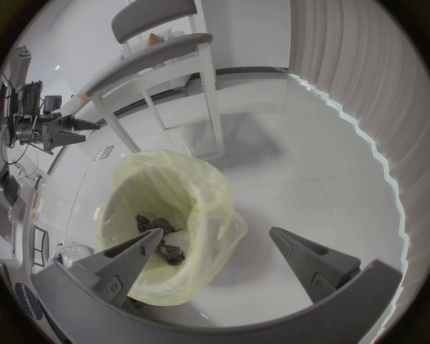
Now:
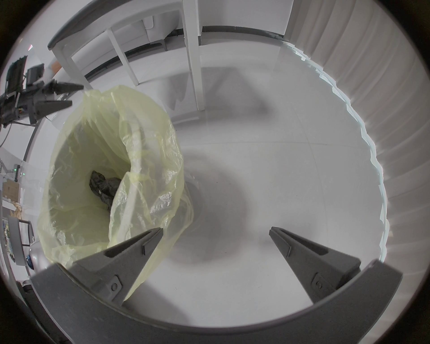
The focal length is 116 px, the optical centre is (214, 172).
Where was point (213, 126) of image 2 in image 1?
[233, 171]
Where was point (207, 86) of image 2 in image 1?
[226, 133]
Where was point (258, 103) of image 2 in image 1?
[271, 147]
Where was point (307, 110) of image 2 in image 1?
[316, 144]
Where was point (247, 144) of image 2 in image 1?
[262, 186]
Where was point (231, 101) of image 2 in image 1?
[247, 147]
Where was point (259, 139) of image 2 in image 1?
[273, 181]
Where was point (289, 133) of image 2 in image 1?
[300, 171]
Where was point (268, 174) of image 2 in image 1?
[282, 212]
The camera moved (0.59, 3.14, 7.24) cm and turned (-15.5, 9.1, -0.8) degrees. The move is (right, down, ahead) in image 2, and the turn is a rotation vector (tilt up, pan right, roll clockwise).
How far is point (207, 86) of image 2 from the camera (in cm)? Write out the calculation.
Match in image 1: (226, 133)
Lens distortion: too large to triangulate
Depth by eye ≈ 46.1 cm
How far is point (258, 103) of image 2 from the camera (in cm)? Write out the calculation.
Match in image 1: (271, 147)
Lens distortion: too large to triangulate
Depth by eye ≈ 42.3 cm
